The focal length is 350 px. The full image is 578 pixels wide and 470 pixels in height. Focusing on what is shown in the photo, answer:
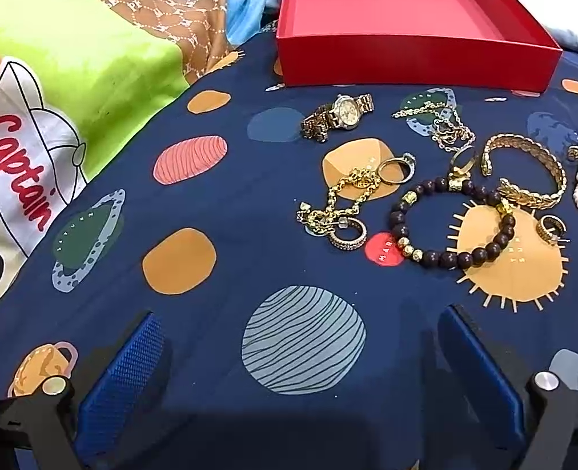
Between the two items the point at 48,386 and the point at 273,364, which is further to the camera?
the point at 273,364

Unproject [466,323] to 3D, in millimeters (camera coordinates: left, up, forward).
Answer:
(-54, -28, 96)

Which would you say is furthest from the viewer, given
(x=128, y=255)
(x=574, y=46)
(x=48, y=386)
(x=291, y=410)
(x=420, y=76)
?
(x=574, y=46)

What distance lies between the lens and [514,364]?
0.244ft

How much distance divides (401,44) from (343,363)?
21.8cm

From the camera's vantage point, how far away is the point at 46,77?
17.0 cm

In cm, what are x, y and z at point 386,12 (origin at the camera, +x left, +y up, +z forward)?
(-10.6, 23.9, 31.5)

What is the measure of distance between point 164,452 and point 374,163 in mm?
177

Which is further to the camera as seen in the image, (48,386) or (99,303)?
(99,303)

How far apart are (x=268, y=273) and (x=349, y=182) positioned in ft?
0.227

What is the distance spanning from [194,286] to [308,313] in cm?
5.2

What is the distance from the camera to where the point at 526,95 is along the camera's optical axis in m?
0.232

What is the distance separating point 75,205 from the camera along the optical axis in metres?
0.197

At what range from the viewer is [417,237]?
15.9 centimetres

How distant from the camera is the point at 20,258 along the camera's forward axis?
0.599 feet

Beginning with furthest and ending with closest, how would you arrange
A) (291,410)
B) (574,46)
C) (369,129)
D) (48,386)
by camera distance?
(574,46), (369,129), (291,410), (48,386)

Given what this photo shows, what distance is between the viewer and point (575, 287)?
5.03 inches

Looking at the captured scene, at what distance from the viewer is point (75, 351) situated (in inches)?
5.17

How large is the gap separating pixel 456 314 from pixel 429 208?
3.09 inches

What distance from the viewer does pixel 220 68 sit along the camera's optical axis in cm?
30.7

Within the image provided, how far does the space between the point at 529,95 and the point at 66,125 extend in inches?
14.24

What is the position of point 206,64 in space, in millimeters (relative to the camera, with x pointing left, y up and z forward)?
(86, 173, 323)

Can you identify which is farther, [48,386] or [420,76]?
[420,76]
